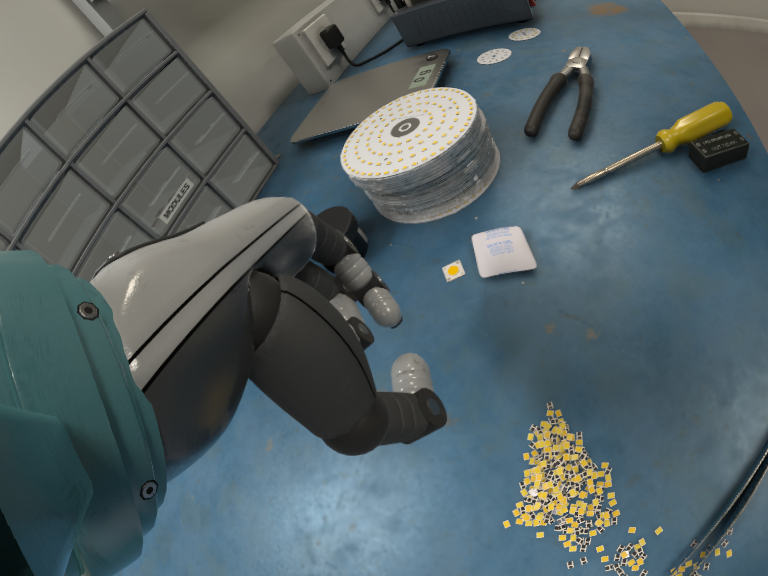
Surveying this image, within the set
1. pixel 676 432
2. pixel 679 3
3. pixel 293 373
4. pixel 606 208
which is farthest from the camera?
pixel 679 3

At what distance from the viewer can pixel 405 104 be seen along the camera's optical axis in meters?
0.311

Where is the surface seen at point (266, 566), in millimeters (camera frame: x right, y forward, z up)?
(-80, 191, -190)

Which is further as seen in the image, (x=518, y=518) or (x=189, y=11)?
(x=189, y=11)

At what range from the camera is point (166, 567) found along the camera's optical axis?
0.219 m

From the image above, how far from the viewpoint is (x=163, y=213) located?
35.6 centimetres

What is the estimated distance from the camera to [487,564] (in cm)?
14.3

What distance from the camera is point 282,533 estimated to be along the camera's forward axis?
201mm

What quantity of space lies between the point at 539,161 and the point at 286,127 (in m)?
0.461

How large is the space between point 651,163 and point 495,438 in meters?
0.229

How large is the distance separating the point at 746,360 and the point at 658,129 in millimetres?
202

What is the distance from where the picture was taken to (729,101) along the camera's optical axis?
19.8cm

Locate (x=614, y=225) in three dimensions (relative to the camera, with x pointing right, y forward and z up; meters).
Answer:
(0.154, 0.209, 0.042)

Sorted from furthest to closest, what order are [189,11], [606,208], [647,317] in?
[189,11] → [606,208] → [647,317]

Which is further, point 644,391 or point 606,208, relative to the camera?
point 606,208

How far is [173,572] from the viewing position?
214 millimetres

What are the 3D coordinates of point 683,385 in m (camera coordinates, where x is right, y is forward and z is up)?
(0.156, 0.142, -0.051)

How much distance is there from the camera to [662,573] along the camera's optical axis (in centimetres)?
9.8

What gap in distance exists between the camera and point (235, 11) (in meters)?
0.562

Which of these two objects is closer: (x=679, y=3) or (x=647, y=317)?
(x=647, y=317)

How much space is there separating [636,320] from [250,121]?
28.02 inches

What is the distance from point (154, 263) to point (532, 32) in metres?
0.550

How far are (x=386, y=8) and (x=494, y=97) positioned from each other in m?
0.615
